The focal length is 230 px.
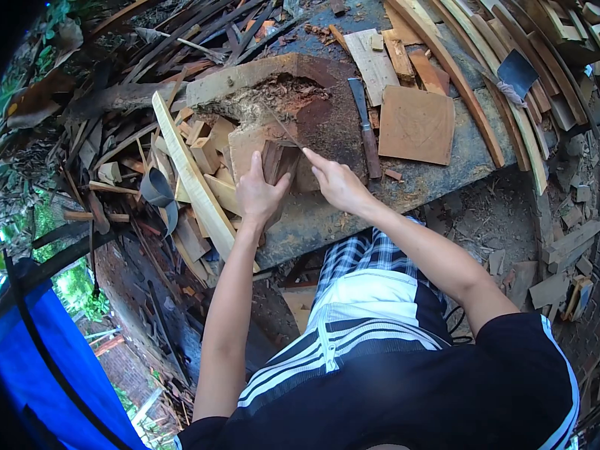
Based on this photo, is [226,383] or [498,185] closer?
[226,383]

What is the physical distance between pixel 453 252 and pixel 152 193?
880 mm

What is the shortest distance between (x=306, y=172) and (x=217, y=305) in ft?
1.070

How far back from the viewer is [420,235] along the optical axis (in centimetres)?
29.0

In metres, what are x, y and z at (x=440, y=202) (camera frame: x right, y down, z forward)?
(0.726, -0.117, 1.033)

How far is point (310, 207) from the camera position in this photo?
2.220ft

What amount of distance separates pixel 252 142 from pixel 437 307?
0.508 m

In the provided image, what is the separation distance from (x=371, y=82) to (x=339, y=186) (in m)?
0.334

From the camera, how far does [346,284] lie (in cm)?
39.2

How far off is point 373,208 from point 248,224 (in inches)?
7.94

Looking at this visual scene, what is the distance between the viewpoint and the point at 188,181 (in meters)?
0.666

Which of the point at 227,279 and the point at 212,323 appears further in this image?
the point at 227,279

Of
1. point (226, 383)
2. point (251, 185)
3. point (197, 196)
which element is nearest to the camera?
point (226, 383)

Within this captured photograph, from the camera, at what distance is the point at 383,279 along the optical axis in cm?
36.3

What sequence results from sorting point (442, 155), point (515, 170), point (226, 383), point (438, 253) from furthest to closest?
point (515, 170) > point (442, 155) > point (438, 253) > point (226, 383)

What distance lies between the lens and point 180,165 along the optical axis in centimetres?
64.6

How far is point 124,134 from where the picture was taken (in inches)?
45.02

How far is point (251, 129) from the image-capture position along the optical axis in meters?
0.486

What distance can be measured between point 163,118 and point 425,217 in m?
1.247

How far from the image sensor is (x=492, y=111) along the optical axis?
1.296 feet

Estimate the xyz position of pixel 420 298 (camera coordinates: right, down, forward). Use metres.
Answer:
(0.196, 0.122, 0.327)

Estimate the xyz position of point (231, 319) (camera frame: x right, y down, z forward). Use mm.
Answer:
(-102, 137, 307)

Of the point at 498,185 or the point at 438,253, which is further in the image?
the point at 498,185
